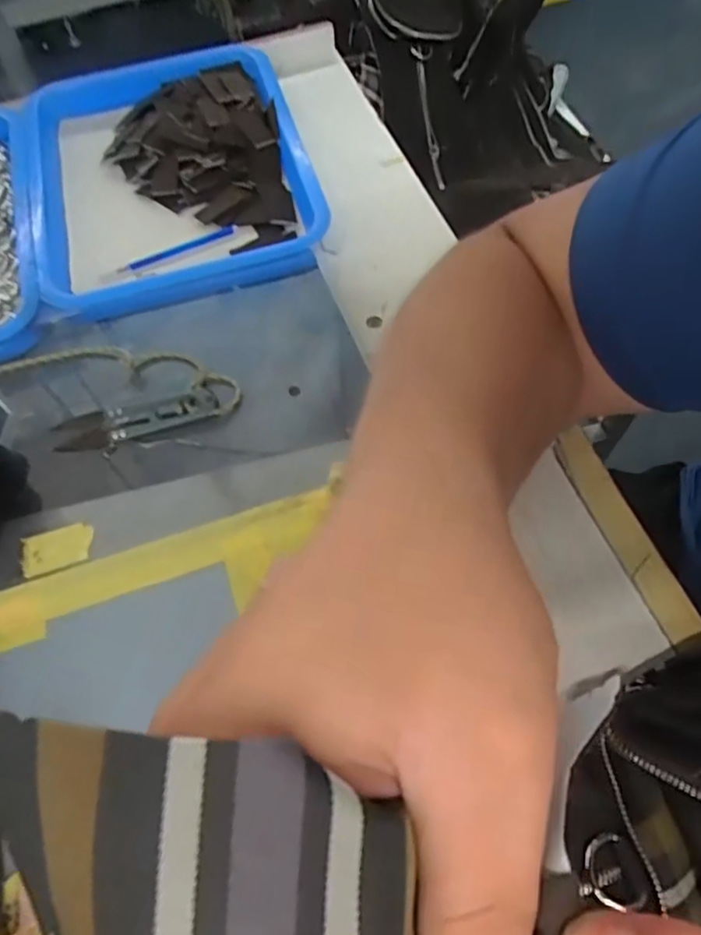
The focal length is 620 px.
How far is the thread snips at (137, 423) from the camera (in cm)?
39.3
